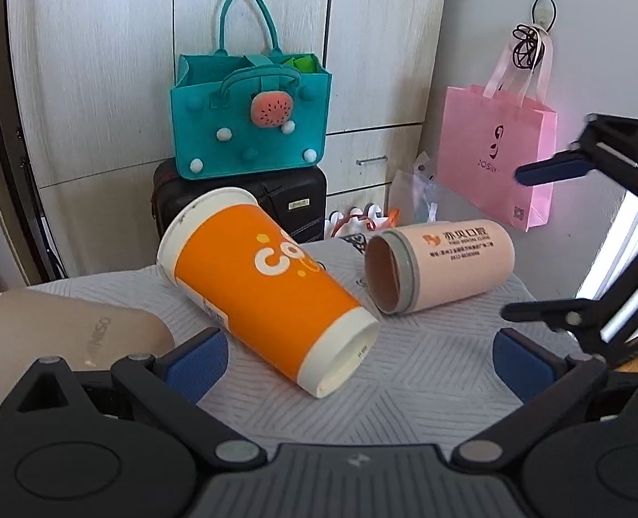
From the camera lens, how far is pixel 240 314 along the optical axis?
0.24 metres

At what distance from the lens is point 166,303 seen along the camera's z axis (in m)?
0.30

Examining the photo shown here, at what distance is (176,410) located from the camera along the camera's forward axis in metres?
0.07

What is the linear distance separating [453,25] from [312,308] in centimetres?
106.3

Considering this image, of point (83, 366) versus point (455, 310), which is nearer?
point (83, 366)

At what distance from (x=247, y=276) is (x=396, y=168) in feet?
3.49

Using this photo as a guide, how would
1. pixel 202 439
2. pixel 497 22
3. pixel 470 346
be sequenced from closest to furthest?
pixel 202 439
pixel 470 346
pixel 497 22

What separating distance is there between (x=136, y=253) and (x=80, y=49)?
20.57 inches

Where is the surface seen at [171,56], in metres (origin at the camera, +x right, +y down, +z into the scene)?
(-0.316, -0.414, 0.754)

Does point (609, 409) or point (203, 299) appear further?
point (203, 299)

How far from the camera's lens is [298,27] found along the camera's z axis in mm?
832

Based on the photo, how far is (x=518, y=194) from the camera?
0.79 metres

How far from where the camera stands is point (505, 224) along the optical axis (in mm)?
929

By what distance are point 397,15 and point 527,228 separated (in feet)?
2.04

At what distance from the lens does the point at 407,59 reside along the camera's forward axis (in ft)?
3.31

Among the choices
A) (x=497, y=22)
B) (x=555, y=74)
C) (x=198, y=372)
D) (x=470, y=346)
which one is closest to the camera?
(x=198, y=372)

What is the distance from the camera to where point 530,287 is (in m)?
0.91

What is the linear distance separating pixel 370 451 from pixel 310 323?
16.5 centimetres

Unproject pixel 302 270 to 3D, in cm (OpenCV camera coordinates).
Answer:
(-1.0, 0.7, 24.7)

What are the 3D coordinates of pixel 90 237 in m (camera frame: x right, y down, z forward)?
(-0.561, -0.044, 0.904)

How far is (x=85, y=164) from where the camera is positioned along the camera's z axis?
2.622 feet

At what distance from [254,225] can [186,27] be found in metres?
0.69

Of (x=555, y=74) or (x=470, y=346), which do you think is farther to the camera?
(x=555, y=74)
